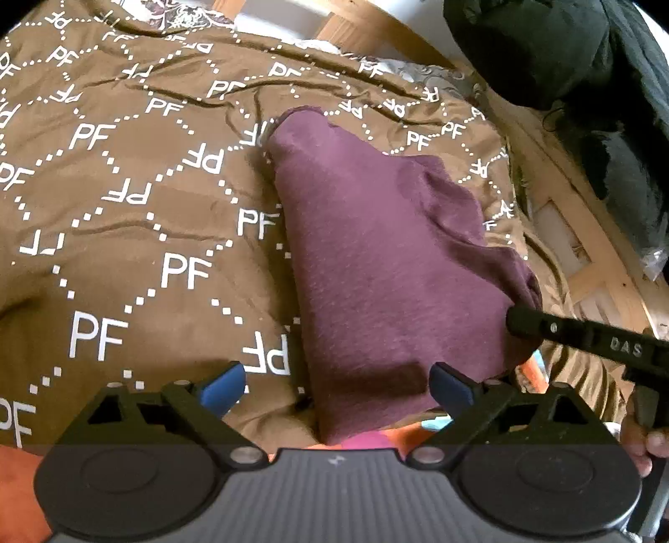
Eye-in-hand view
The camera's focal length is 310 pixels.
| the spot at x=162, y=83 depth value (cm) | 20.7 |
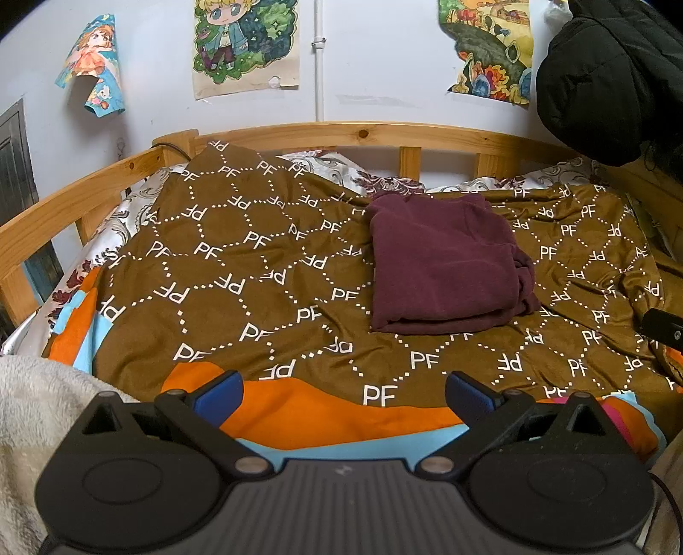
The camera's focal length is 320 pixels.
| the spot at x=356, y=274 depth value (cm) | 45.0 |
